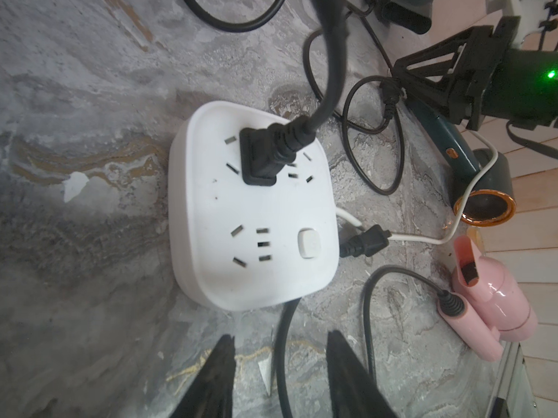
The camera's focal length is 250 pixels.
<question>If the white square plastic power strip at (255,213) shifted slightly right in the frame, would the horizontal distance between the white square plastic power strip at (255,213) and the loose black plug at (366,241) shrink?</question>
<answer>yes</answer>
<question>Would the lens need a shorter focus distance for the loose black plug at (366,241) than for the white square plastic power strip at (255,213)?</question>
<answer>no</answer>
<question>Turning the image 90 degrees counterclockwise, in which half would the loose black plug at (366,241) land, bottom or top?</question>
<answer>top</answer>
